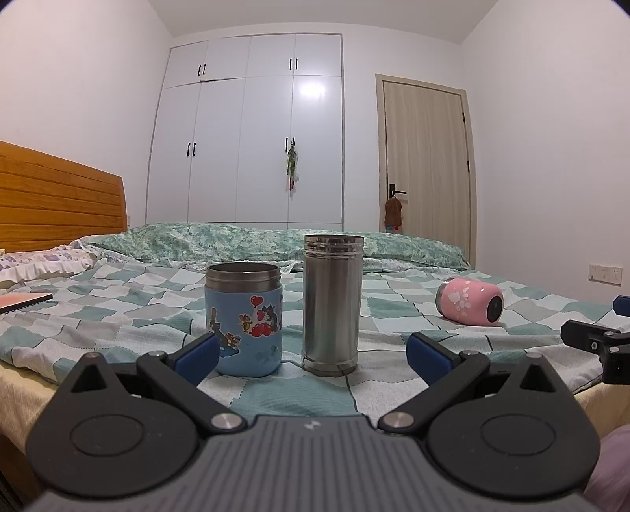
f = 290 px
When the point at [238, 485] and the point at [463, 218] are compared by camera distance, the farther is the point at [463, 218].
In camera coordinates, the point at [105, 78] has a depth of 1.40 m.
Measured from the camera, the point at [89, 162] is 1.47 m away.
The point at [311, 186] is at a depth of 2.35 m.
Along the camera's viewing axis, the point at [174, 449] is 0.05 m out.
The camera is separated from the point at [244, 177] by 2.33 m.
